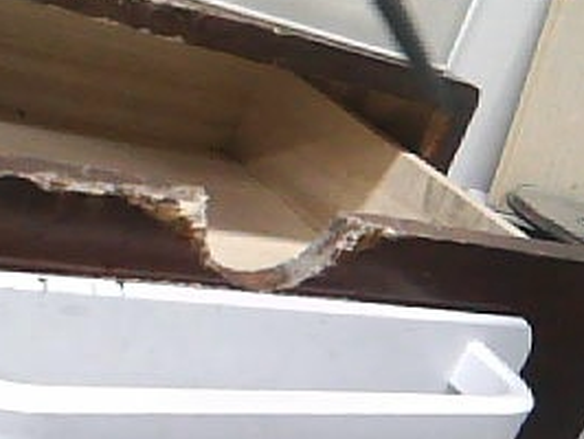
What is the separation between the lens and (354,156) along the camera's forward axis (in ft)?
1.519

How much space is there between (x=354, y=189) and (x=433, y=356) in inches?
6.87

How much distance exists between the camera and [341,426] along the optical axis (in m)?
0.233

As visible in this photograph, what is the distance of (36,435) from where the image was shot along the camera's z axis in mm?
187

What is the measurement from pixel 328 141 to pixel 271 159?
40mm

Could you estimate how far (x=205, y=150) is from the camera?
1.730 feet

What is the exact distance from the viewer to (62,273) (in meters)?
0.218

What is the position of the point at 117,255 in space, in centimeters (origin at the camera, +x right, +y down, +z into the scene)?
(-3.6, 0.8, 22.3)

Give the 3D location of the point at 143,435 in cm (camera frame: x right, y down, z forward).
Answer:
(-2.8, 4.1, 20.1)

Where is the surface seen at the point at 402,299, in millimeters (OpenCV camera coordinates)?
(29, 21, 282)

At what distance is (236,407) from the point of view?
21.4cm

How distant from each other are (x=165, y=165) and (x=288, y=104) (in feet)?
0.209

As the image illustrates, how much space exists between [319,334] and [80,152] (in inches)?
9.01

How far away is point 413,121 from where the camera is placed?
1.478 ft

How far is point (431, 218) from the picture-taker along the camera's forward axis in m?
0.422

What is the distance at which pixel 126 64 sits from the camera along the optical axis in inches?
18.97

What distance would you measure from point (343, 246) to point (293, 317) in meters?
0.022
